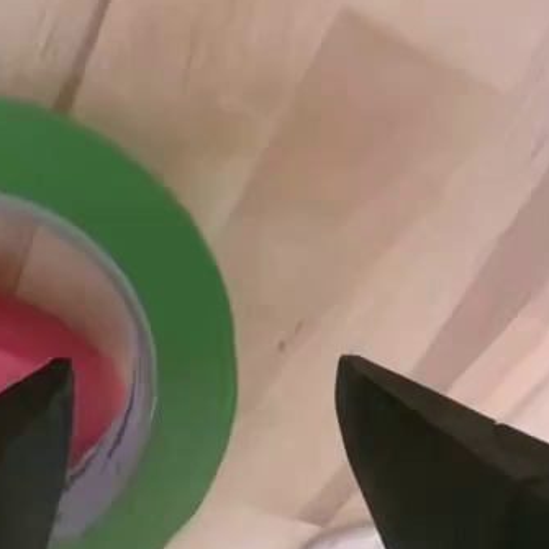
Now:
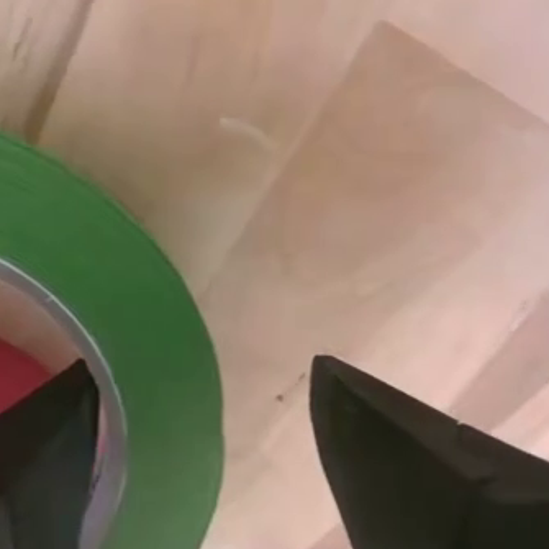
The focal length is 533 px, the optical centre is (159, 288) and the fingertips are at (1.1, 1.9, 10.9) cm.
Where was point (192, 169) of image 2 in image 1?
[198, 140]
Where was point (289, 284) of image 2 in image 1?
[286, 235]
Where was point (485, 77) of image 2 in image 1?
[434, 48]
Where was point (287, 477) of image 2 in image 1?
[290, 422]
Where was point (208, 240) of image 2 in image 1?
[215, 199]
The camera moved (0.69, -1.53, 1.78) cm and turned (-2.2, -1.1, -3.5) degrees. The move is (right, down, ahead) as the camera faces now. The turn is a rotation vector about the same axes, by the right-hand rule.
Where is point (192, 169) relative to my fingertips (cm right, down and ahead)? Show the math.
Same point in image 1: (198, 140)
Lens distortion: small
Without the rotation = (198, 140) rotated by (2.2, 1.1, 3.5) degrees = (219, 120)
Shift in y = 120 - 169 = -49 px
Pixels from centre = 120 - 288 = -168 px
Depth = (focal length × move down - pixels from centre × move ahead) / shift = (533 × (-1.53) - (-168) × 1.78) / (-49) = (-815.49 - (-299.04)) / (-49) = -516.45 / (-49) = 10.5 cm
Right of the camera = (x - centre x) × depth / focal length = (192 - 159) × 10.5 / 533 = 0.7 cm
Down from the camera = (y - centre y) × depth / focal length = (169 - 288) × 10.5 / 533 = -2.3 cm
From the fingertips = (right, down, depth) - fingertips = (0.7, -2.3, 10.5) - (1.1, 1.9, 10.9) = (-0.4, -4.2, -0.4) cm
Between the fingers? no
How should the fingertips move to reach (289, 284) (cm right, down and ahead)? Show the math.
Same point in image 1: (286, 235)
Lens distortion: small
Without the rotation = (286, 235) rotated by (2.2, 1.1, 3.5) degrees = (301, 222)
Shift in y = 222 - 284 = -62 px
Pixels from centre = 222 - 288 = -66 px
Depth = (focal length × move down - pixels from centre × move ahead) / shift = (533 × (-1.53) - (-66) × 1.78) / (-62) = (-815.49 - (-117.48)) / (-62) = -698.01 / (-62) = 11.3 cm
Right of the camera = (x - centre x) × depth / focal length = (289 - 159) × 11.3 / 533 = 2.8 cm
Down from the camera = (y - centre y) × depth / focal length = (284 - 288) × 11.3 / 533 = -0.1 cm
From the fingertips = (right, down, depth) - fingertips = (2.8, -0.1, 11.3) - (1.1, 1.9, 10.9) = (1.7, -2.0, 0.4) cm
Between the fingers? maybe
